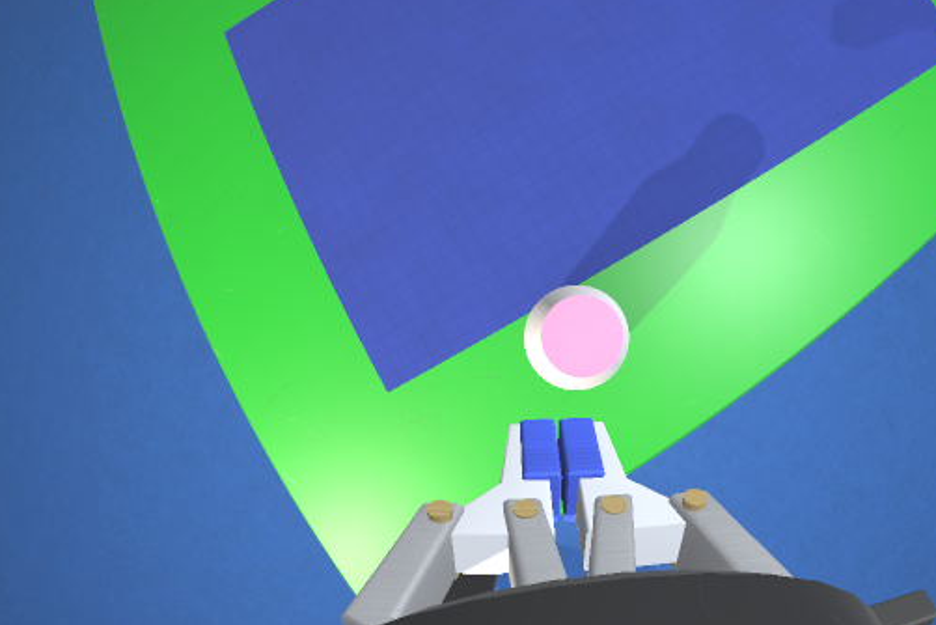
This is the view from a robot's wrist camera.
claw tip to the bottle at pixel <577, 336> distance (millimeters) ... 83
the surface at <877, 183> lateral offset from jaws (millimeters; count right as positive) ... +234
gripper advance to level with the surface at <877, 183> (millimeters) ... 216
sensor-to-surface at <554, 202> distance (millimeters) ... 334
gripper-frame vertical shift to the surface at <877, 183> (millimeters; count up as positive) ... +19
